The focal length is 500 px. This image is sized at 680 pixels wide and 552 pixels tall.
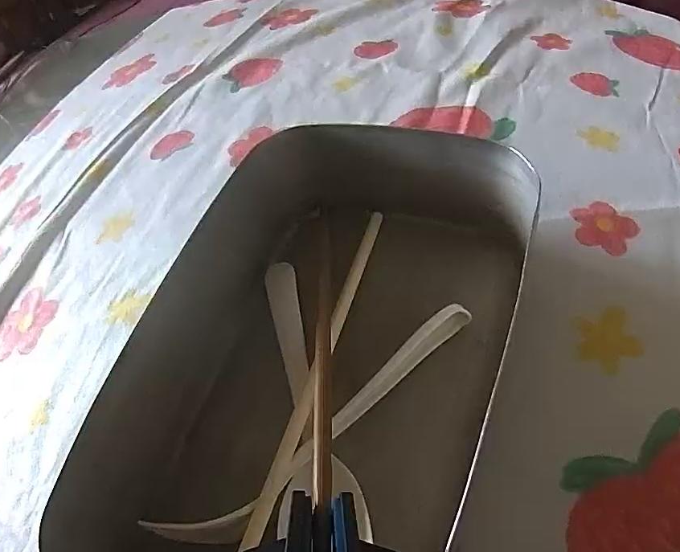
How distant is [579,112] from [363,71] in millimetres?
155

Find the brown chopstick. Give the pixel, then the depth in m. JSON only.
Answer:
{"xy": [321, 359], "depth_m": 0.157}

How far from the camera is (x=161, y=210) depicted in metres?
0.294

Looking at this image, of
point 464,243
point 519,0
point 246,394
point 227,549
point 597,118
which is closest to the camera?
point 227,549

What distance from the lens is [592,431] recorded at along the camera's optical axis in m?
0.160

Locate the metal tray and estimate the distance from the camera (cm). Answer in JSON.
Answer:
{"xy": [493, 359], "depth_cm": 18.5}

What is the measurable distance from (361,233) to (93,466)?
156mm

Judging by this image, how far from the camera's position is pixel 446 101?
30.4cm

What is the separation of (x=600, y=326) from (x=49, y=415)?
0.264 meters

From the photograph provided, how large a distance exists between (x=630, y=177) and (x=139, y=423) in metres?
0.268

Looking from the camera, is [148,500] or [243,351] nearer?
[148,500]

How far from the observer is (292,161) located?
22.3 centimetres

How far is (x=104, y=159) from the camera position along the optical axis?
35.7 cm

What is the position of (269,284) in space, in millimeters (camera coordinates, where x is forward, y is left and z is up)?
(222, 31, -3)

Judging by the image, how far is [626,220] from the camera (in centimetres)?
21.9

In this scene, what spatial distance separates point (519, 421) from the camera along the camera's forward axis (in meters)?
0.168

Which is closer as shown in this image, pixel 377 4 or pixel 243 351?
pixel 243 351

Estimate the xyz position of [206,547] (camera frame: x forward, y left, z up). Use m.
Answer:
(0.158, 0.050, -0.098)

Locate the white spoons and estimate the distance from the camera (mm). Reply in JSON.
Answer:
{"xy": [380, 386], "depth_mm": 180}

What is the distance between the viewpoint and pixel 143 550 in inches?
6.19
